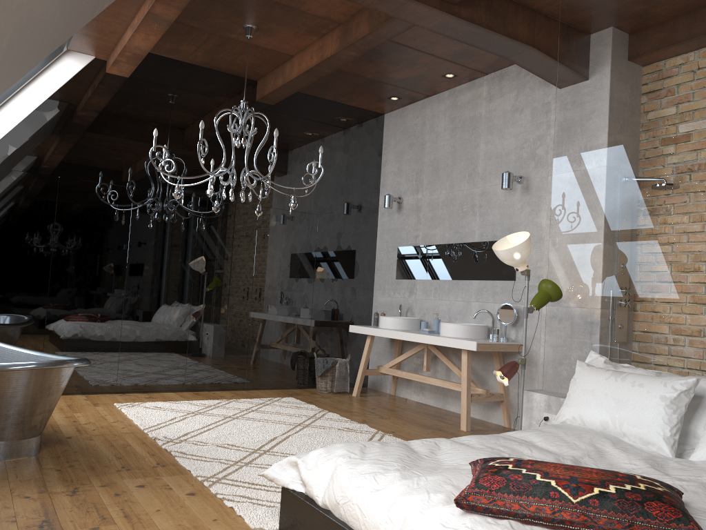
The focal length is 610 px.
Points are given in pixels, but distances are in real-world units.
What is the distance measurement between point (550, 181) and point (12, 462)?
448cm

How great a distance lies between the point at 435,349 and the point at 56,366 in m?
3.57

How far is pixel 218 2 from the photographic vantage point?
194 inches

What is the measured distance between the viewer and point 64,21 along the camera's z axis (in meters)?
3.49

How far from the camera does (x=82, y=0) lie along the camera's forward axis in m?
3.40

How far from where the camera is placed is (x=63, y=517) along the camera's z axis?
272 centimetres

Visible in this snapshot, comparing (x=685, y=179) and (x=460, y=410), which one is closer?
(x=685, y=179)

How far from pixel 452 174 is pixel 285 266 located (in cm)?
208

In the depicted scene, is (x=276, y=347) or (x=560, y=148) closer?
(x=560, y=148)

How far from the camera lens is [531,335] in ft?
17.5

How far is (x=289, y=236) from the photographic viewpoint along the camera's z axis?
687 cm

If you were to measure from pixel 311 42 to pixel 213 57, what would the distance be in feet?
3.75

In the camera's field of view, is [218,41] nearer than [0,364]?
No

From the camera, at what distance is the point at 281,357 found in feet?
22.3

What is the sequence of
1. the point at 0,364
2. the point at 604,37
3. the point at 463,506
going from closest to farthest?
the point at 463,506
the point at 0,364
the point at 604,37

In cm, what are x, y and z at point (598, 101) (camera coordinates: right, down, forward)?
(169, -112, 420)

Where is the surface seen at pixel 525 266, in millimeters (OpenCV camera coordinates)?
(1152, 11, 4078)

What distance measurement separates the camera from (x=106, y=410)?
5069mm

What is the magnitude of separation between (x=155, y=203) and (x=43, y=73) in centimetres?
151

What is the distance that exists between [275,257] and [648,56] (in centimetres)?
416

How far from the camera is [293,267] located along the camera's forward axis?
6897 millimetres

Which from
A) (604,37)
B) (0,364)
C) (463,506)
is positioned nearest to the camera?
(463,506)

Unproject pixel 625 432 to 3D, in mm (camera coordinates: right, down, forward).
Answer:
(1402, 859, 3143)
